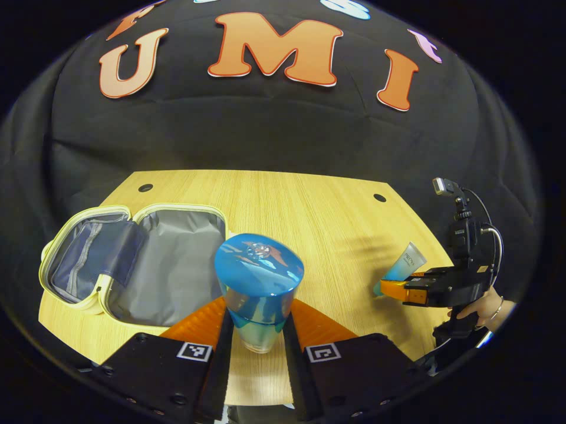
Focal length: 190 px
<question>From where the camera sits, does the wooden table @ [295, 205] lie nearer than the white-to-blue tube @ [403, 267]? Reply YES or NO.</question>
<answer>NO</answer>
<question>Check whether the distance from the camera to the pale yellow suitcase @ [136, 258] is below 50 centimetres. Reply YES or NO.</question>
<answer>YES</answer>
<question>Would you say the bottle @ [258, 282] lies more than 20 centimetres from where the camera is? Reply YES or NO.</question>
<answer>NO</answer>
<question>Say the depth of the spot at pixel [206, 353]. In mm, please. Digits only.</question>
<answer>55</answer>
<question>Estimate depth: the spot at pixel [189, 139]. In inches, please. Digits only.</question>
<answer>20.2</answer>
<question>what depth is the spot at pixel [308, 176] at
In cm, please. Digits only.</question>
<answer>66.9</answer>
